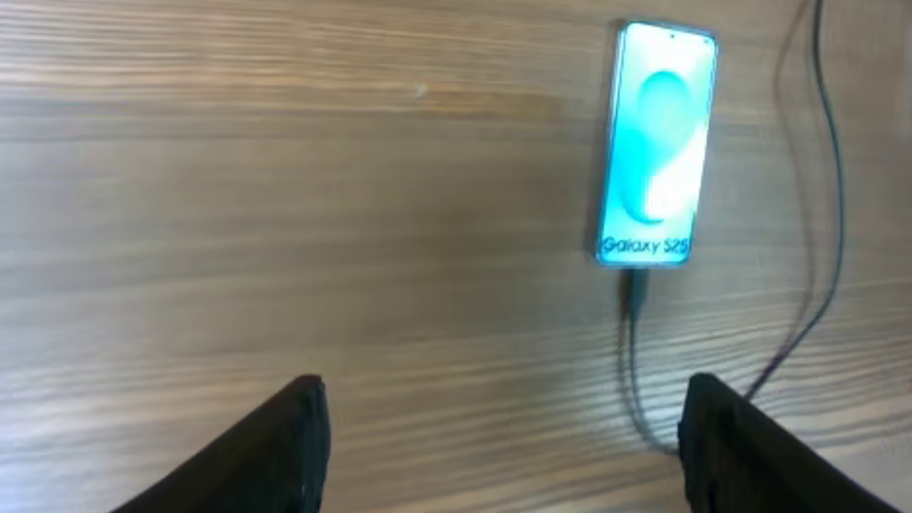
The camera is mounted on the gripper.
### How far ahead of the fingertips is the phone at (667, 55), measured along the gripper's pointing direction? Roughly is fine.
Projected onto the approach axis, the distance from the fingertips to the phone at (667, 55) comes to 30 cm.

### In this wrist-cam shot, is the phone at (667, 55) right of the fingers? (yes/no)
Yes.

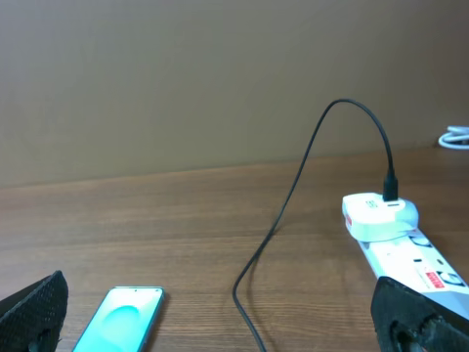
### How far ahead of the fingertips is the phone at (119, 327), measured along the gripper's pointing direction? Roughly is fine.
Projected onto the approach axis, the distance from the fingertips to the phone at (119, 327) comes to 15 cm.

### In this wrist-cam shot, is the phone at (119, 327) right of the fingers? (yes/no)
No.

